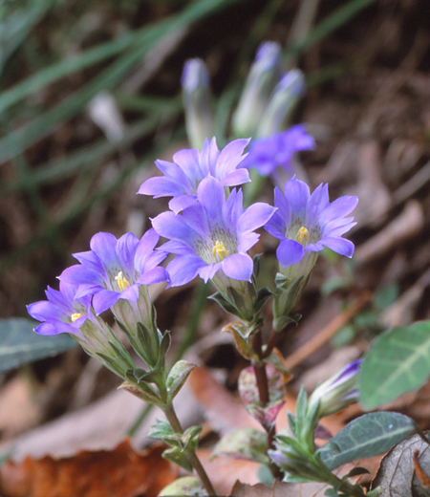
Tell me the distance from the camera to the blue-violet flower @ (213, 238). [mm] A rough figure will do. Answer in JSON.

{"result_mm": 180}

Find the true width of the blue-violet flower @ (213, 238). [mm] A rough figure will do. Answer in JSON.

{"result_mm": 21}

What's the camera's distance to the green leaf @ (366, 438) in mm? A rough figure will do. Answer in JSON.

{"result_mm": 177}

